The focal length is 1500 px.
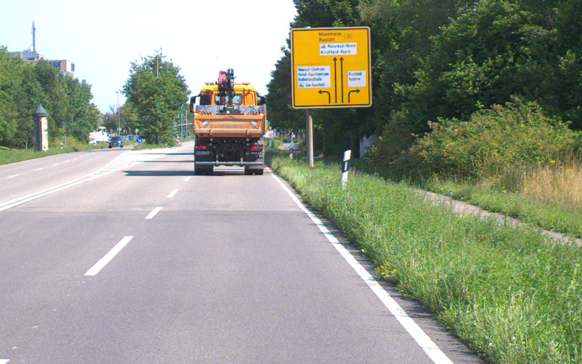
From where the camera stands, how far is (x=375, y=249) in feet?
62.9

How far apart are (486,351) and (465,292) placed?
2.09 meters

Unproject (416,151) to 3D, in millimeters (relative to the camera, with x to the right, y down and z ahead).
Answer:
(4133, -998, 49619)

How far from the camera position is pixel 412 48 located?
73766 mm

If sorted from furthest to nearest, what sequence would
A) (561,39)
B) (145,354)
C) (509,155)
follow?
(561,39), (509,155), (145,354)

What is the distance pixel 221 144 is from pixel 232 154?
1.68 ft

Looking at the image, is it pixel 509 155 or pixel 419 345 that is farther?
pixel 509 155

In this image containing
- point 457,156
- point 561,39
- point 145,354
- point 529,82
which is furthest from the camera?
point 561,39

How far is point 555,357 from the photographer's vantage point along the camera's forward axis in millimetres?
9069

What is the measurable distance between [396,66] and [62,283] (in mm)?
58244

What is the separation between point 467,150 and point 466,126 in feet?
9.35

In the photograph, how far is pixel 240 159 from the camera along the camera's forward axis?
2106 inches

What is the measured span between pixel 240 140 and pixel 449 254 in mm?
37289

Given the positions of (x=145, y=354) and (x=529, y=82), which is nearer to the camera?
(x=145, y=354)

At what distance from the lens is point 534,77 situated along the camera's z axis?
149 ft

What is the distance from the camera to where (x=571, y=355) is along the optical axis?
8.19 meters

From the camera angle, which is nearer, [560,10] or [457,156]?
[457,156]

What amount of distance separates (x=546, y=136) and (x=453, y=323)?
30.7 metres

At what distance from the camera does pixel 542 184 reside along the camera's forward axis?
32.8 metres

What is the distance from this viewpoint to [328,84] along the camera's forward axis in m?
61.0

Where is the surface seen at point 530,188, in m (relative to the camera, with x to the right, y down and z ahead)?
(5.42, 0.15, 34.07)

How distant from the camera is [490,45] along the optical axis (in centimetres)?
5083

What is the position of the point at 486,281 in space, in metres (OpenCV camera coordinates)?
(1.65, 0.83, 12.70)
